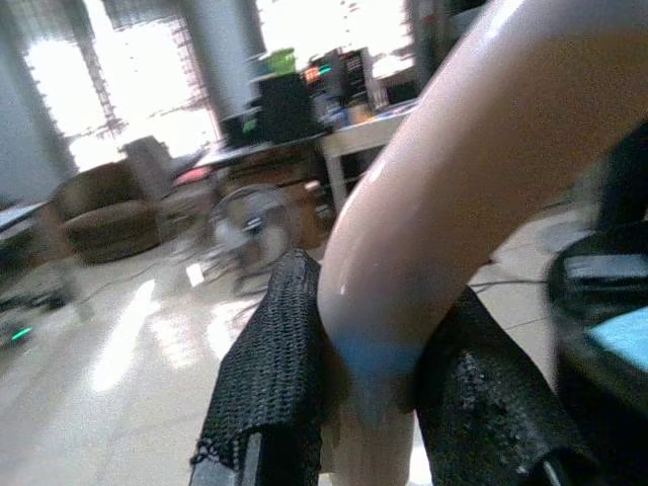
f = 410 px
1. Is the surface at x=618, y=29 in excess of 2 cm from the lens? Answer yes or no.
yes
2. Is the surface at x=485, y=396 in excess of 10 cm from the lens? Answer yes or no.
no
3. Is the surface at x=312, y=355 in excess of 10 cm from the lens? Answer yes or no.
no
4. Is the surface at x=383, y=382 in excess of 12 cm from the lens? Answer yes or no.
no
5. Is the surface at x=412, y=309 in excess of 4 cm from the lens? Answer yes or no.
yes
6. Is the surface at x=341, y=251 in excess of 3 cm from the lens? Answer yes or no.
yes
